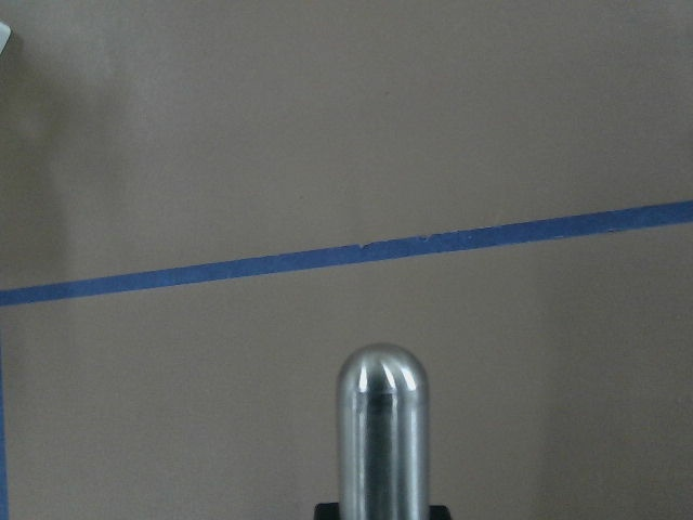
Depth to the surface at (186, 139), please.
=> 302 mm.
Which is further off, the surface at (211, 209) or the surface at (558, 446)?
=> The surface at (211, 209).
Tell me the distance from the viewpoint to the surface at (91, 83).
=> 323 mm.
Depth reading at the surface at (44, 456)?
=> 306 mm.
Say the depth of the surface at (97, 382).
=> 302 mm.
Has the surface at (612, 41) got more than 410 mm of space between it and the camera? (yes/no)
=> No.
